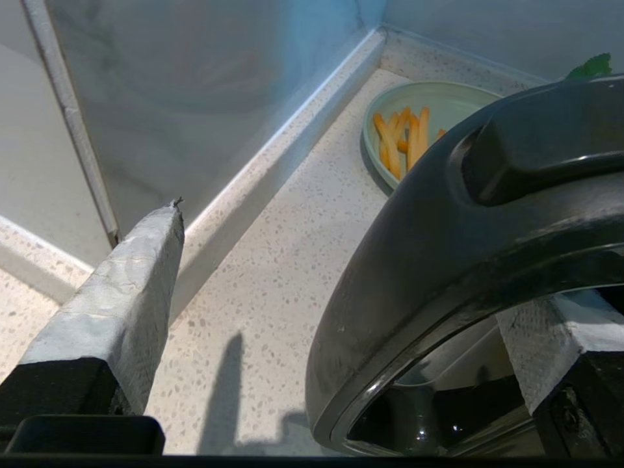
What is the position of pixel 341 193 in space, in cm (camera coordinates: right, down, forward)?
(2.5, -3.5, 36.8)

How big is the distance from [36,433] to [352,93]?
437 mm

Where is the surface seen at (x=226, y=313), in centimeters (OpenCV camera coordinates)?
(-5.7, 5.3, 27.8)

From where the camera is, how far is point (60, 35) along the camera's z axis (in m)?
0.125

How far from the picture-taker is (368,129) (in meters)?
0.396

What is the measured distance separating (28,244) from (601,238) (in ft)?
0.894

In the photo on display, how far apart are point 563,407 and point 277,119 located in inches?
11.18

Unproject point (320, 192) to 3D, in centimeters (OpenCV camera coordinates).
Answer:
(0.7, -3.6, 36.5)

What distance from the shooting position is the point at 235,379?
250 millimetres

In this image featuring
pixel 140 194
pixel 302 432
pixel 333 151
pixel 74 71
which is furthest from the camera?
pixel 333 151

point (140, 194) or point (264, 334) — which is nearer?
point (140, 194)

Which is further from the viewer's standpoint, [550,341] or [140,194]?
[140,194]

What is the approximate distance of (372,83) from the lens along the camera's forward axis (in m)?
0.485

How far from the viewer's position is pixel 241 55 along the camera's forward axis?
0.237m

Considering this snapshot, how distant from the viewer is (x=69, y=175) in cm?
17.2

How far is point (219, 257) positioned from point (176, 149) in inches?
3.98

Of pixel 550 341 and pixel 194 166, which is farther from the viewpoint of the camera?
pixel 194 166

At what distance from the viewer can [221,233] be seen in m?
0.281

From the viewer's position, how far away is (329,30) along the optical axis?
36.2 cm

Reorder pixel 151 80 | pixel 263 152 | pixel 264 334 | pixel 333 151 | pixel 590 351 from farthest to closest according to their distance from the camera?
pixel 333 151 > pixel 263 152 > pixel 264 334 > pixel 151 80 > pixel 590 351

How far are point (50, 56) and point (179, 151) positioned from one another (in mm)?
92

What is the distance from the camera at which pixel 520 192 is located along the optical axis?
8.3cm

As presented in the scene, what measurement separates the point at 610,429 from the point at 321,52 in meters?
0.343
